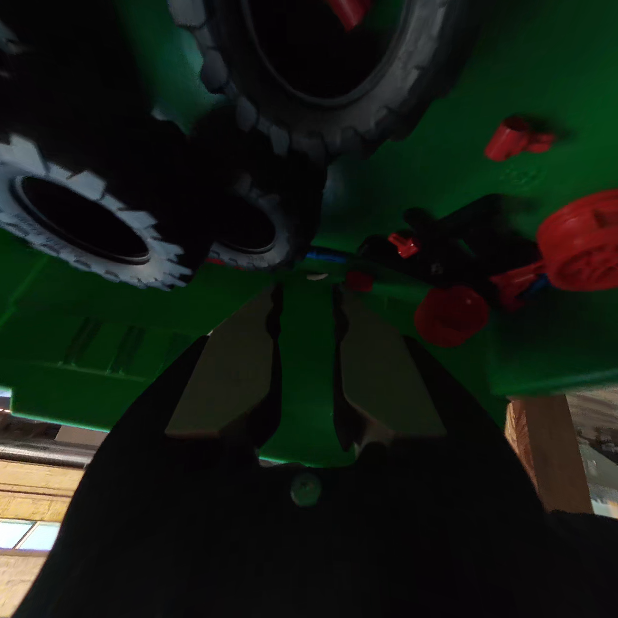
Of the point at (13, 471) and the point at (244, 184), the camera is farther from the point at (13, 471).
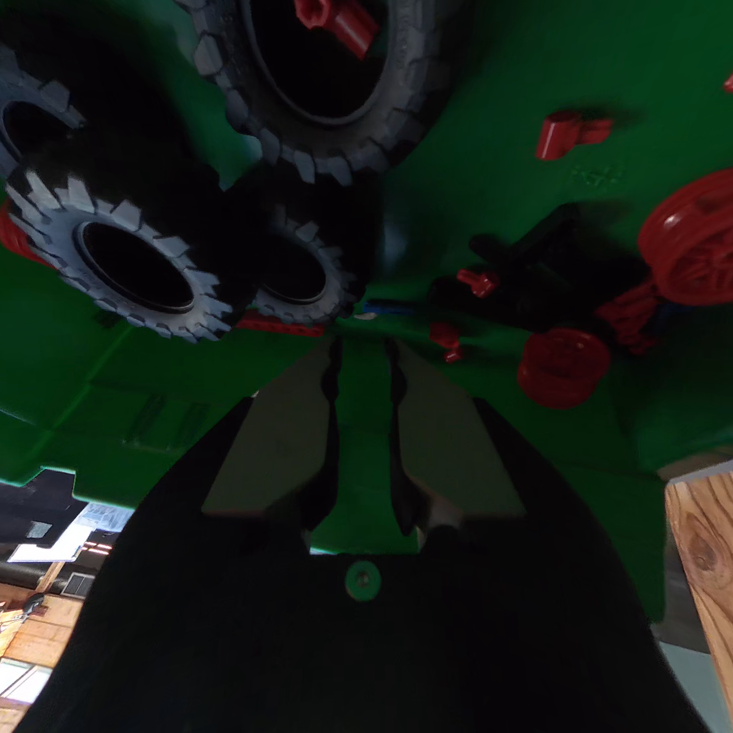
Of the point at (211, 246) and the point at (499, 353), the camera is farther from the point at (499, 353).
